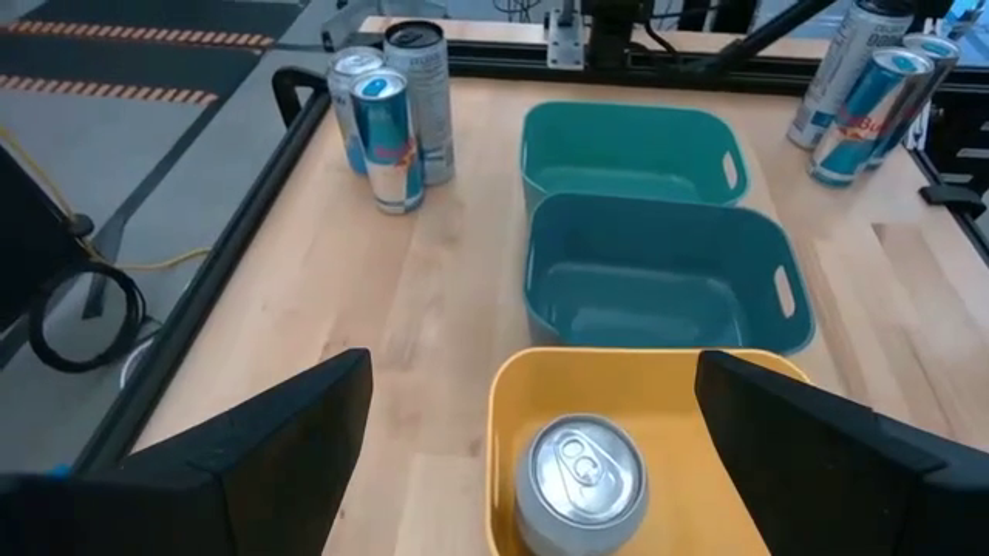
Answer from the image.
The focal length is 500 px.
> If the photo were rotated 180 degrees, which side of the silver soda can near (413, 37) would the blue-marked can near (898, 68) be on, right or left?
left
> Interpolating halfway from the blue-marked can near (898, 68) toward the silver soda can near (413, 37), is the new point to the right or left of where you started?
left
